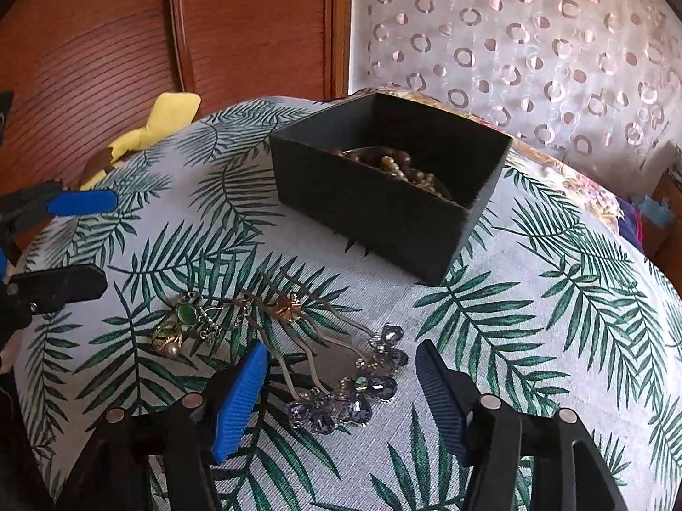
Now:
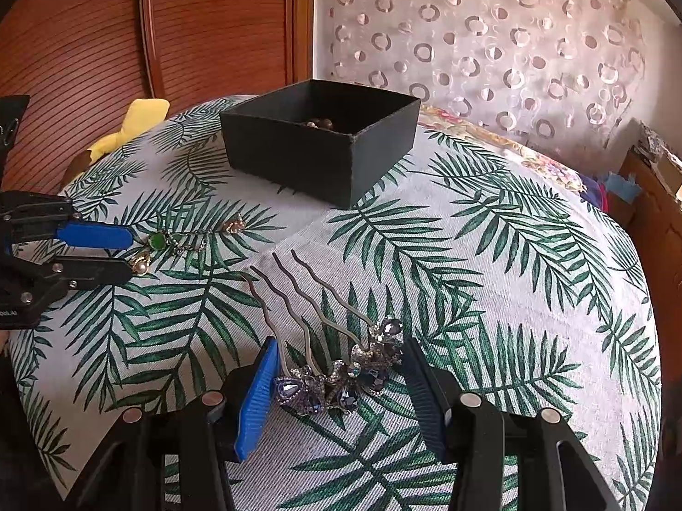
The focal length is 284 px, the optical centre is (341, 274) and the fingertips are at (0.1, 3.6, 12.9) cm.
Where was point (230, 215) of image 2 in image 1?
[285, 281]
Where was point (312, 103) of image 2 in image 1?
[376, 123]
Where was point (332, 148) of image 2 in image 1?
[437, 217]
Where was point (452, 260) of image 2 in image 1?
[544, 360]
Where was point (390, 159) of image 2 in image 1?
[479, 215]
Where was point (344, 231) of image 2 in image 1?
[434, 321]
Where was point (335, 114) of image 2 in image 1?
[404, 143]
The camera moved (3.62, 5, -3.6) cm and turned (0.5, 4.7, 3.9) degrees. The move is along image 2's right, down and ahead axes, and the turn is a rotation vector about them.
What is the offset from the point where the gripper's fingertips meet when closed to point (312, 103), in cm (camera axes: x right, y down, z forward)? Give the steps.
Same point in image 1: (376, 123)
Lens distortion: too large to triangulate
Depth by eye ~ 26.7 cm
Right of the camera ~ -3.2 cm
Down from the camera ~ -18.6 cm
Offset = (right, down, depth) - fingertips = (-3.2, -18.6, 26.7) - (0.1, 3.6, 12.9) = (-3.3, -22.2, 13.8) cm
If I closed now, would that point be between the fingertips? no
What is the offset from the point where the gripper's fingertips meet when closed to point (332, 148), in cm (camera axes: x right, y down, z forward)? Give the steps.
Same point in image 1: (437, 217)
Lens distortion: small
Corrected for the turn = (437, 217) rotated by (-0.5, -4.7, -3.9) degrees = (408, 215)
Parallax in x = 408 - 332 = 76 px
Pixels from centre = 408 - 341 = 67 px
Depth = (focal length * move right - pixels from centre * move ahead) / parallax = (284 * 3.62 - 67 * (-3.6)) / 76 = (1028.08 - (-241.2)) / 76 = 1269.28 / 76 = 16.7 cm
Right of the camera ~ -0.6 cm
Down from the camera ~ -8.0 cm
Offset = (right, down, depth) - fingertips = (-0.6, -8.0, 16.7) - (0.1, 3.6, 12.9) = (-0.7, -11.6, 3.8) cm
If I closed now, would that point be between the fingertips? no
